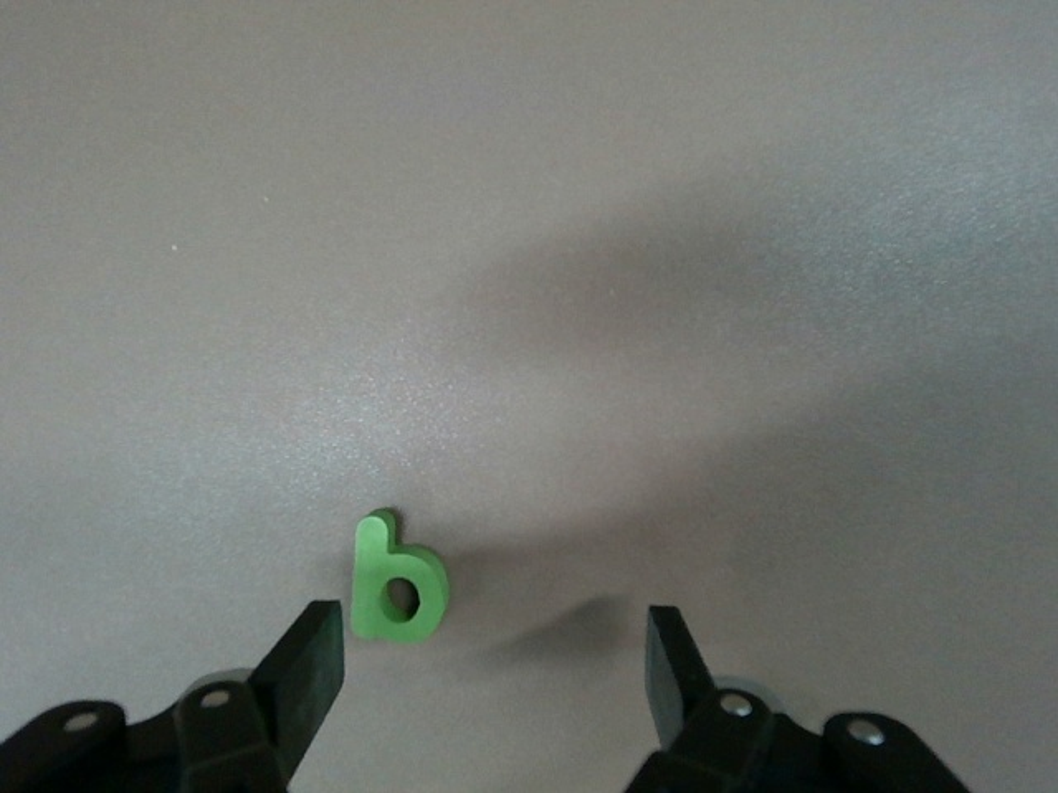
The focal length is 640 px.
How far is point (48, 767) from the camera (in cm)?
9.1
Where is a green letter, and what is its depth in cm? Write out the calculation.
Pixel: (384, 560)
Opposite edges: (355, 573), (447, 579)
Apparent size = √((447 − 355)² + (579 − 573)²) = 92 px
Physical size ≈ 2.4 cm
Distance = focal length × physical size ÷ apparent size = 640 × 2.4 ÷ 92 = 16.7 cm
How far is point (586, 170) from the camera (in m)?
0.162
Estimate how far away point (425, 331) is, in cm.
16.7
